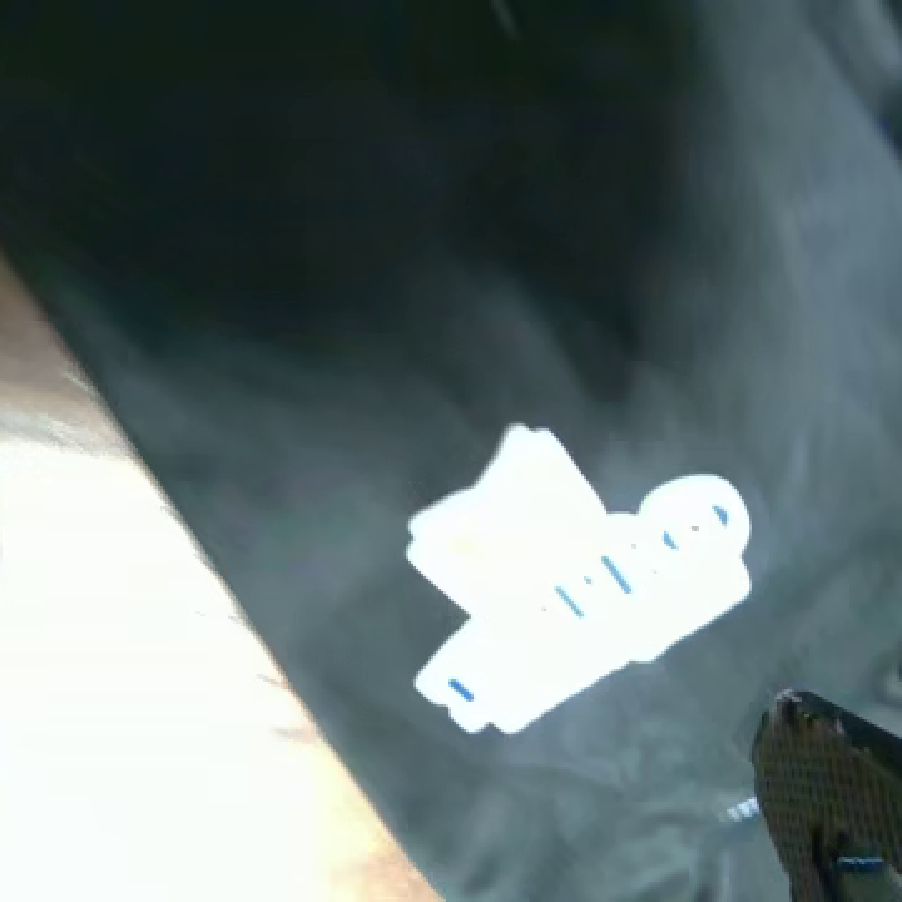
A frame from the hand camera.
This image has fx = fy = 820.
(1) How far does the hand have to reach forward to get level with the white badge at pixel 585,577, in centimeters? No need to be exact.
Solution: 6 centimetres
(2) Which way to the white badge at pixel 585,577 from the tool tip, left or right?
Solution: right
